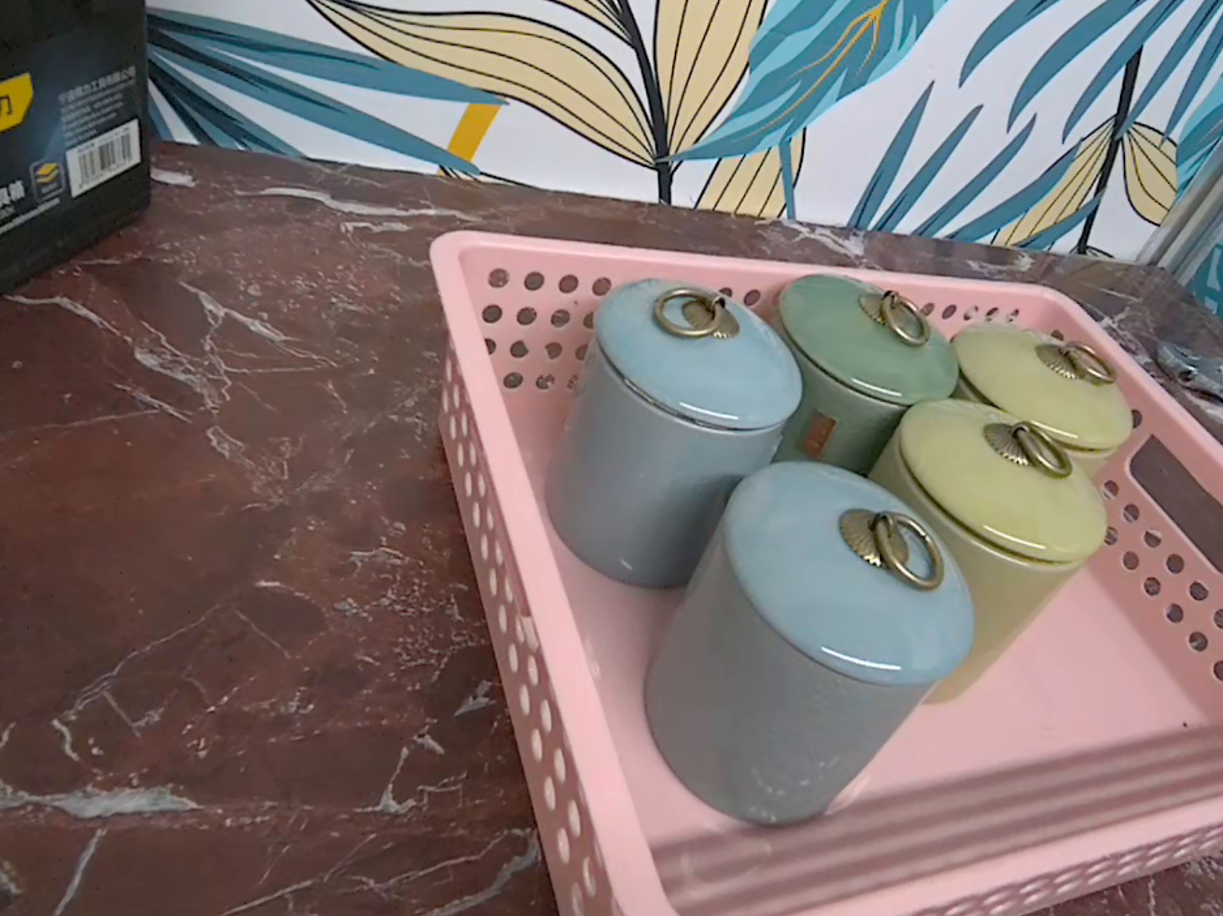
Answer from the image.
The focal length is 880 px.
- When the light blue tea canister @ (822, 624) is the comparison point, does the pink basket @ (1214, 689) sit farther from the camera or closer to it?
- Farther.
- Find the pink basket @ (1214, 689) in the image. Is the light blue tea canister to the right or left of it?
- Left.
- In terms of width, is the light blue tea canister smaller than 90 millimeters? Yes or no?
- Yes.
